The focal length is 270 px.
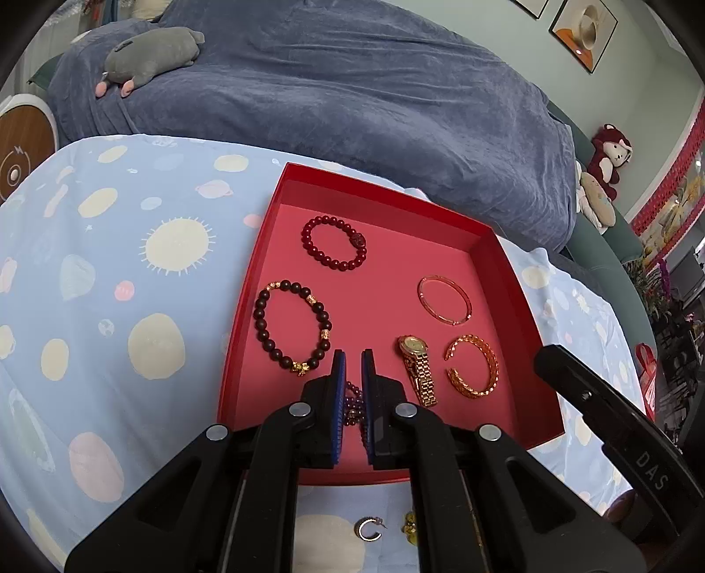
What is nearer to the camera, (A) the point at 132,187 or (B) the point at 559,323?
(A) the point at 132,187

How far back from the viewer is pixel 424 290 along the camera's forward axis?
0.256 metres

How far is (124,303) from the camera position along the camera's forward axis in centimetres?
14.9

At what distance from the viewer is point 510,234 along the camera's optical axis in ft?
1.384

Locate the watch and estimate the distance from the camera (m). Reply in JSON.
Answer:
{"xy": [416, 370], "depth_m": 0.191}

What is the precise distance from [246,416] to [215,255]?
13.0 centimetres

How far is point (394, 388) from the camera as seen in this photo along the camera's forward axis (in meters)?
0.093

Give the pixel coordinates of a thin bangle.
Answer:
[444,299]

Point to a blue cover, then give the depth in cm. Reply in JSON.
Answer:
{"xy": [352, 88], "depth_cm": 80.8}

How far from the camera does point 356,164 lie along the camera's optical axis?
2.367 feet

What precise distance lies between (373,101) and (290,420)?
3.255 feet

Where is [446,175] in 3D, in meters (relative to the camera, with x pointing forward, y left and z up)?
(0.772, -0.295, 0.351)

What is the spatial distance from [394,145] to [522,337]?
0.669 meters

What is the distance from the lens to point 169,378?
0.136 metres

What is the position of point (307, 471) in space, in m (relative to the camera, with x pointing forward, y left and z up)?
(0.132, 0.027, -0.109)

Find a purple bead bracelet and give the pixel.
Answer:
[352,405]

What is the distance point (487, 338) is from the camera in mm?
245

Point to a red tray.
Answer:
(246,352)

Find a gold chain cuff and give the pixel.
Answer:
(473, 366)

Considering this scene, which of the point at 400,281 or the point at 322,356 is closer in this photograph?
the point at 322,356

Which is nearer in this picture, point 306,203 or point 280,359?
point 280,359

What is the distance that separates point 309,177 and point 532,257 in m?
0.382

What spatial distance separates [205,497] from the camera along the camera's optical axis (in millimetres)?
41
